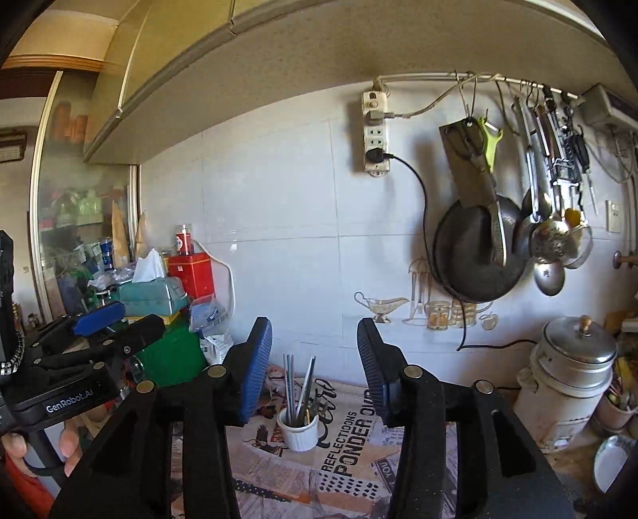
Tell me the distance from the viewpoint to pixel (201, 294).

0.711 m

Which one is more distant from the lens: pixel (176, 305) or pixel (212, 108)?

pixel (176, 305)

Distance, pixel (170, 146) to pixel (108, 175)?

0.357 m

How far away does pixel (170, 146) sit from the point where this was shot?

0.746 m

